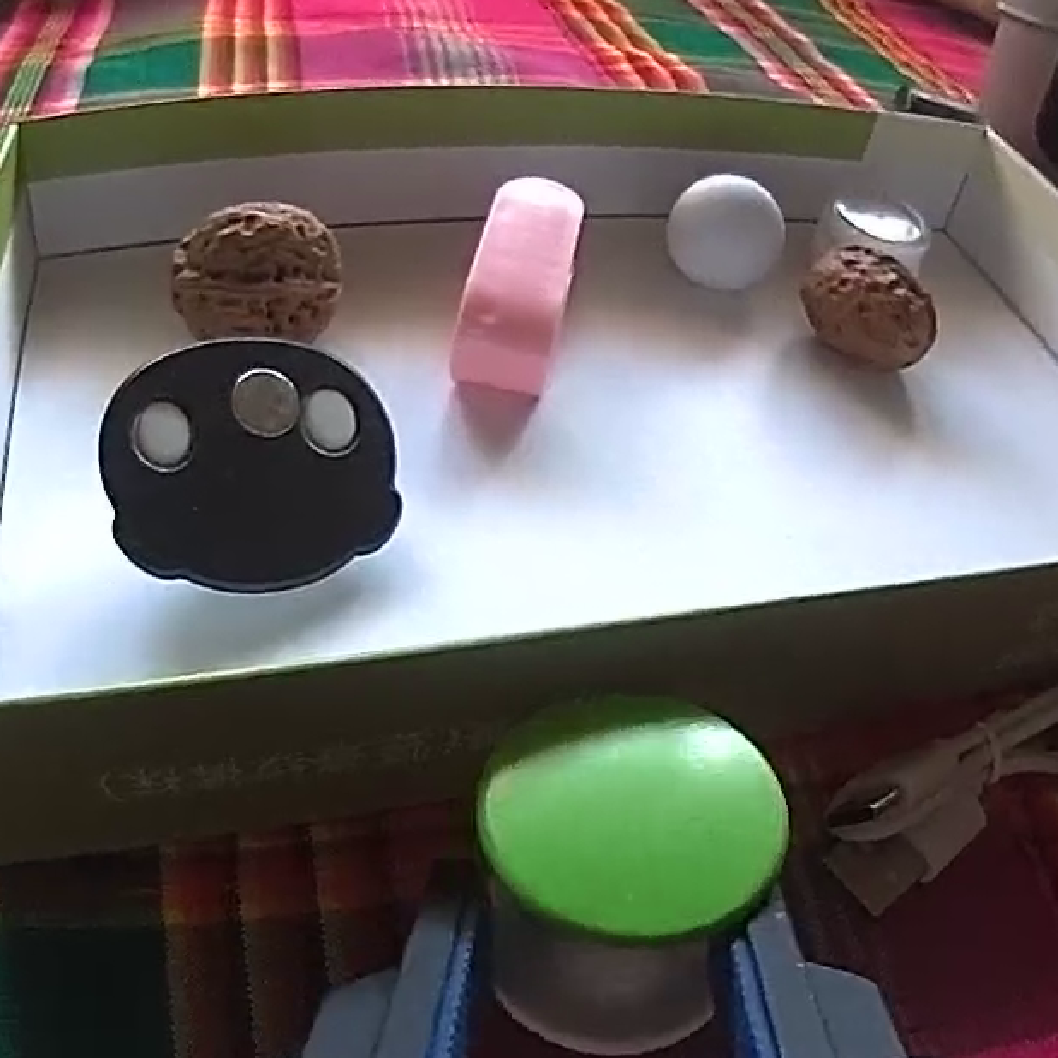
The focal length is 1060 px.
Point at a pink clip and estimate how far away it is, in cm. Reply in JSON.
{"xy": [523, 271], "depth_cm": 18.3}
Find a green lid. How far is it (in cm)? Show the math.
Pixel: (627, 819)
Opposite edges: (478, 820), (786, 820)
Apparent size = 786 − 478 = 308 px
Physical size ≈ 3.2 cm
Distance from the camera = focal length × physical size ÷ apparent size = 1060 × 3.2 ÷ 308 = 11.0 cm
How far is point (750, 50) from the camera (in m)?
0.35
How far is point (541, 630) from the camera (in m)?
0.12
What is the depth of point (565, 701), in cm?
12.8
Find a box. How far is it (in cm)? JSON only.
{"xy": [750, 526], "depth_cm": 18.6}
